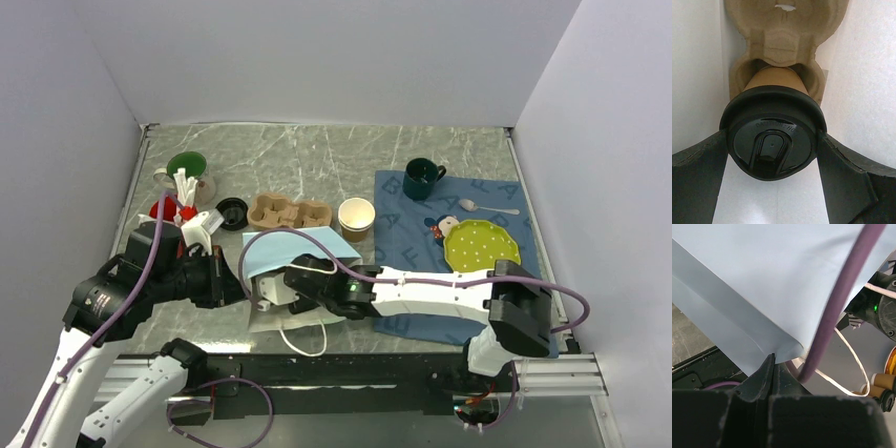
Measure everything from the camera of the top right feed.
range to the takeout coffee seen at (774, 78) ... 15.0 cm
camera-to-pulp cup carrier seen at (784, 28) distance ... 15.5 cm
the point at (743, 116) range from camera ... 12.3 cm
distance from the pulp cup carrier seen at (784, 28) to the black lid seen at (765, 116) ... 8.3 cm
